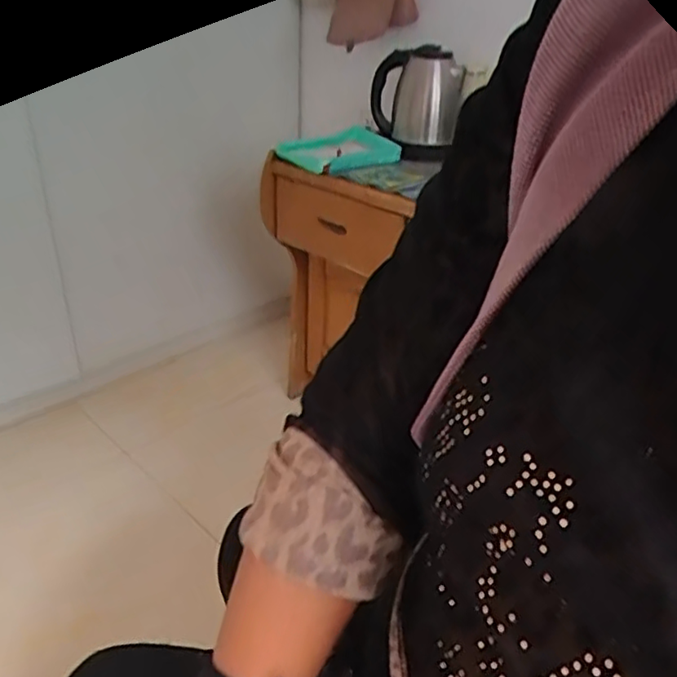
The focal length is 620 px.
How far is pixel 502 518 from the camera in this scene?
0.21 m

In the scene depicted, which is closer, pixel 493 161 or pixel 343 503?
pixel 493 161

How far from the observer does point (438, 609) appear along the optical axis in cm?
27.6

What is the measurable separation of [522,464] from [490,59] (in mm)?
1685

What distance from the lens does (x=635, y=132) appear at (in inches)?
7.78

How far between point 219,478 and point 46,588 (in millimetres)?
506

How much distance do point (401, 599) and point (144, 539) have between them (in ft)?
4.76

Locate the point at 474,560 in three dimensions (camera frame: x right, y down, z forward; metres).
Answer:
(0.054, 0.088, 0.248)

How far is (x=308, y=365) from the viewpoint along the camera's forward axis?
1.97 meters

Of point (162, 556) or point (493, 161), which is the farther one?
point (162, 556)

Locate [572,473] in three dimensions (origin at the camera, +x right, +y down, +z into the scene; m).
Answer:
(0.075, 0.043, 0.201)

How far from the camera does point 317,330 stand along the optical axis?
1.88m

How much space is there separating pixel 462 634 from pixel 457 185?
0.19m

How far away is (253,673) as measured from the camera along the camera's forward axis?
0.32 m

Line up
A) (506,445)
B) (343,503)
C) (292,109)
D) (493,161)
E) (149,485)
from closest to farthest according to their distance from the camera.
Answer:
1. (506,445)
2. (493,161)
3. (343,503)
4. (149,485)
5. (292,109)

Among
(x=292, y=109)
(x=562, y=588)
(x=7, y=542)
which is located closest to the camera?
(x=562, y=588)

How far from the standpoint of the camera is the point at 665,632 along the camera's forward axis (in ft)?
0.52

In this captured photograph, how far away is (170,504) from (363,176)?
3.311 feet

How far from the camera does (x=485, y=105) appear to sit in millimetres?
280

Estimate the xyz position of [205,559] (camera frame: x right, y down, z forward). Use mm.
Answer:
(-372, 622, 1750)

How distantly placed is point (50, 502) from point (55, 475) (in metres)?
0.07

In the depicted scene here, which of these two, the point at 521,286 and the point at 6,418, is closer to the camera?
the point at 521,286

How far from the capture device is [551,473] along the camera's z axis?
0.679 feet
